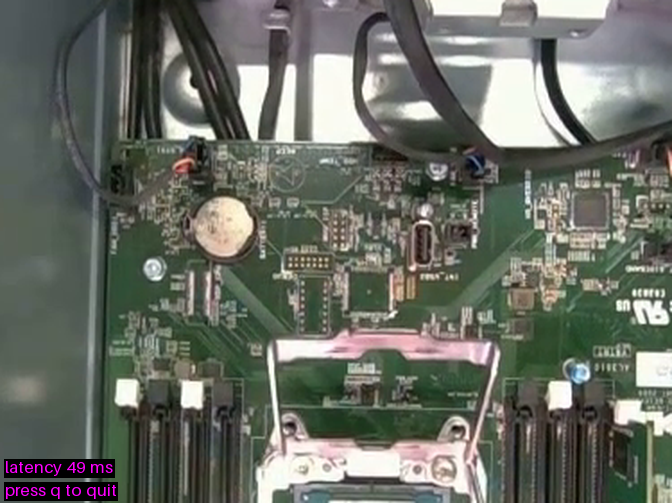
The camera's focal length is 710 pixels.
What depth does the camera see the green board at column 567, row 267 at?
238 mm.
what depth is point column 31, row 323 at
188 mm.
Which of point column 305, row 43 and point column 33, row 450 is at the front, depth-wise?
Point column 33, row 450.
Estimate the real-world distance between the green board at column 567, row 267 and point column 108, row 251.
155 mm.
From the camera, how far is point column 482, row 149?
214 mm.
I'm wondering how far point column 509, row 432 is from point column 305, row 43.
154 mm.
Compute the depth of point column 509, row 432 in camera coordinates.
231 mm.
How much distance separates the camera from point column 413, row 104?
257 mm.
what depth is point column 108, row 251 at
241 mm.
